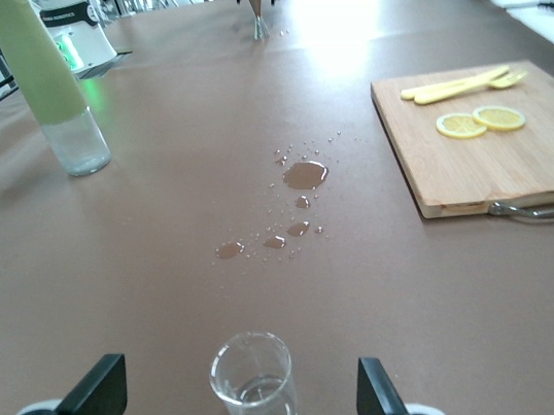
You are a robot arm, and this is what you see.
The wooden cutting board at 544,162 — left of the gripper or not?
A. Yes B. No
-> B.
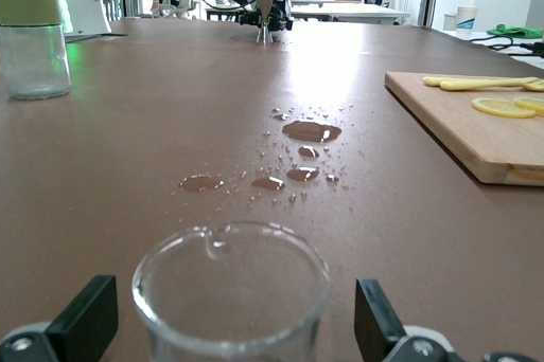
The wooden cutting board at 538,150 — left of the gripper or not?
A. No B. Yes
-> A.
